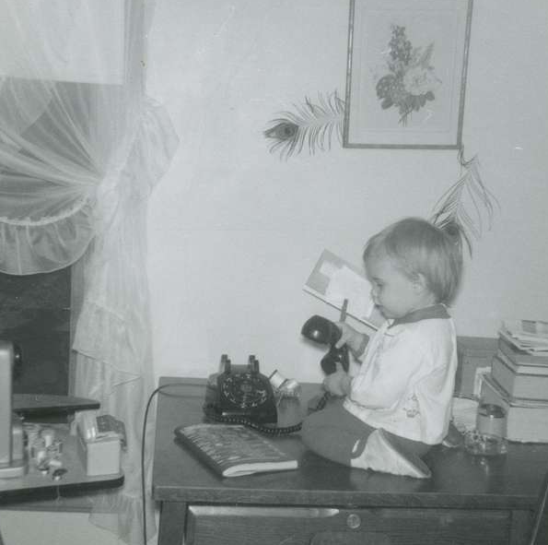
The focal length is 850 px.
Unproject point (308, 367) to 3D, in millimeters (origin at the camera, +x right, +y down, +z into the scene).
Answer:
(97, 269, 2401)

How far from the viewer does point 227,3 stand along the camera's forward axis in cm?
223

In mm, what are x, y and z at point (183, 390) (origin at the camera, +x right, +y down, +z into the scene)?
(-239, 312, 2238)

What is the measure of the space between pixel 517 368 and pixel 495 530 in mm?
438

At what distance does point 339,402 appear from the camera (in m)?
2.16

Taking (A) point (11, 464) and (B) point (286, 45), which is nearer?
(A) point (11, 464)

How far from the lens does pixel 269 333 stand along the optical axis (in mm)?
2377

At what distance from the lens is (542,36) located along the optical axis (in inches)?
90.6

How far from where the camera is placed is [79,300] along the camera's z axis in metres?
2.34

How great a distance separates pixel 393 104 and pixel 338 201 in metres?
0.30

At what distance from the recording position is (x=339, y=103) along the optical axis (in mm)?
2291

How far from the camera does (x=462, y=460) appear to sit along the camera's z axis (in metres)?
1.88

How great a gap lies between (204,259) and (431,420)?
0.80 metres

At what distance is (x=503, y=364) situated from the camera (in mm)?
2103

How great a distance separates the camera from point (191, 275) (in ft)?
7.66

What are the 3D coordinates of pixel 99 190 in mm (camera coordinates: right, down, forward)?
(-446, -209, 2152)

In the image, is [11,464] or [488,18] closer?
[11,464]

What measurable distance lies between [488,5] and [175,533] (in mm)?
1577

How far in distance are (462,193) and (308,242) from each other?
0.45m

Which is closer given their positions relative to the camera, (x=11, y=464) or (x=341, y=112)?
(x=11, y=464)

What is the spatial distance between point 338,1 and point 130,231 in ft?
2.70
